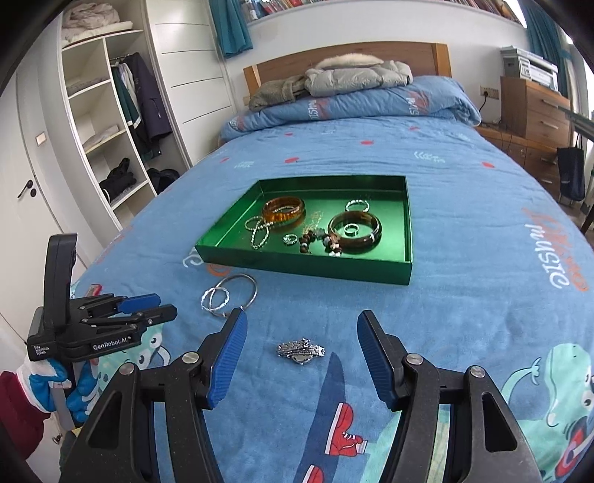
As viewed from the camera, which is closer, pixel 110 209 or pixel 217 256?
pixel 217 256

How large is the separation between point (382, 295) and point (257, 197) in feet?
1.119

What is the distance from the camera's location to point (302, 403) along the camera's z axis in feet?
0.548

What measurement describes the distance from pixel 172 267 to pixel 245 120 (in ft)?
3.992

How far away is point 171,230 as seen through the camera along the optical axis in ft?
1.546

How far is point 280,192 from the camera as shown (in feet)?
1.530

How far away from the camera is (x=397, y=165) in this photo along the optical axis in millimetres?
487

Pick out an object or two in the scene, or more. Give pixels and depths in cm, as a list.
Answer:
- watch (301, 351): 19.8 cm

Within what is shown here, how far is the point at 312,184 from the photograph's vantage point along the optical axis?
43.2 centimetres

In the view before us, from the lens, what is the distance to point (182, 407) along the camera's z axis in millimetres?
49

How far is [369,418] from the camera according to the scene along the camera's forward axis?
0.145 m

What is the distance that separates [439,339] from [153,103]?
1.711 metres

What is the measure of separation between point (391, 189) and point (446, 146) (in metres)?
0.419

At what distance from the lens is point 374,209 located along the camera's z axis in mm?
357

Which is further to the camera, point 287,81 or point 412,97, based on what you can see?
point 287,81

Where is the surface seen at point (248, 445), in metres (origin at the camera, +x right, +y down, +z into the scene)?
(-0.047, 0.168, 0.144)

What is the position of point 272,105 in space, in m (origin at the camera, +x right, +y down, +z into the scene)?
(-0.180, -0.883, 1.152)

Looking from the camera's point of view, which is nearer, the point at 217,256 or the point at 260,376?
the point at 260,376
